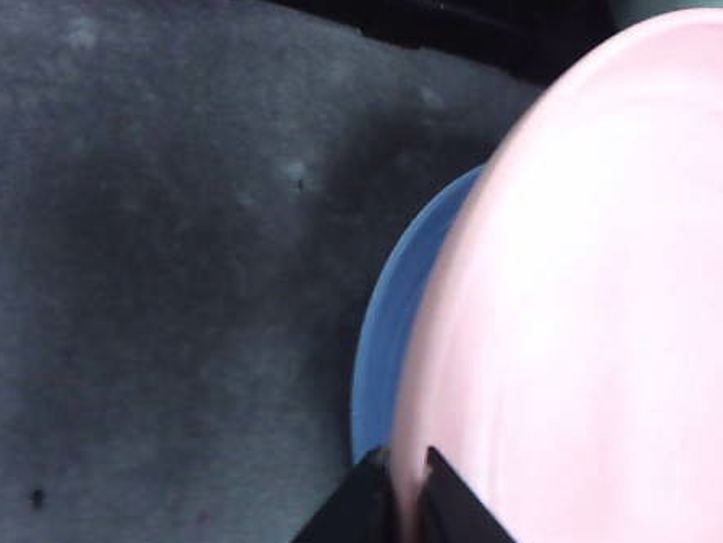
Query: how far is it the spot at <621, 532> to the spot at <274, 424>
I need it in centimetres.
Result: The straight-line distance between the spot at <621, 532> and the spot at <274, 424> is 11.2 cm.
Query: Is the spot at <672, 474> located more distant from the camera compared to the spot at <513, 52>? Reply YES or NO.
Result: NO
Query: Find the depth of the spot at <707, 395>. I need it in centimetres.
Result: The range from the camera to the spot at <707, 395> is 18.5 cm.
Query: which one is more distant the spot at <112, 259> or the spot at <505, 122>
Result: Between the spot at <112, 259> and the spot at <505, 122>, the one lying at greater depth is the spot at <505, 122>.
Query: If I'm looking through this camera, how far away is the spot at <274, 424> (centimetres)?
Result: Along the camera's viewing axis, the spot at <274, 424> is 22.9 cm out.
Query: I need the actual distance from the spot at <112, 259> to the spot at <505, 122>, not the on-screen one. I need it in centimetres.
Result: Measured point to point, the spot at <112, 259> and the spot at <505, 122> are 16.5 cm apart.
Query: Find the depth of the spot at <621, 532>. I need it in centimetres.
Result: From where the picture was taken, the spot at <621, 532> is about 15.6 cm away.
